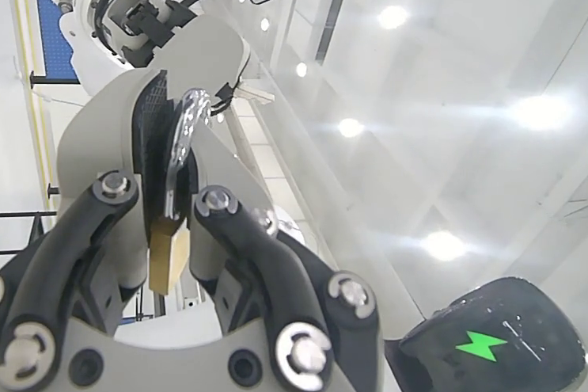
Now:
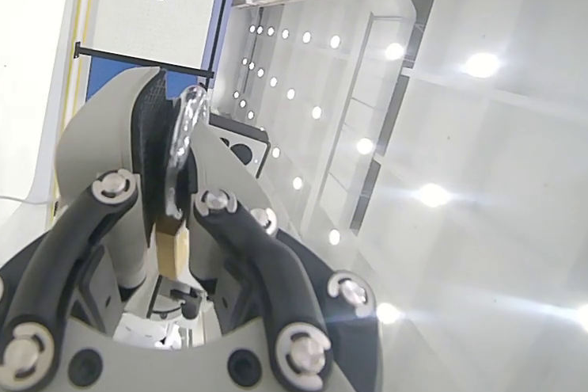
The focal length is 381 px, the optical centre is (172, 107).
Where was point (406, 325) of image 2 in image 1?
[366, 135]
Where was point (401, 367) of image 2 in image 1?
[361, 170]
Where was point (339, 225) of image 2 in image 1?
[305, 58]
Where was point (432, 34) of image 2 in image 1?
out of view
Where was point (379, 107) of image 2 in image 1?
out of view
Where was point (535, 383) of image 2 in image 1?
[475, 169]
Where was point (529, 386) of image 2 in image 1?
[469, 171]
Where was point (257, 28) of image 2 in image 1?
out of view
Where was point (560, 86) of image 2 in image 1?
out of view
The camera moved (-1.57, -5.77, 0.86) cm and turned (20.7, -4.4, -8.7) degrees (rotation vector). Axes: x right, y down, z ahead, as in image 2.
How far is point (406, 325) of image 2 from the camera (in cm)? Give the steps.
Match in image 1: (366, 135)
Lens distortion: too large to triangulate
Depth by eye: about 411.2 cm
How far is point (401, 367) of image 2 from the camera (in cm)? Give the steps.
Match in image 1: (361, 170)
Lens distortion: too large to triangulate
Depth by eye: about 402.2 cm
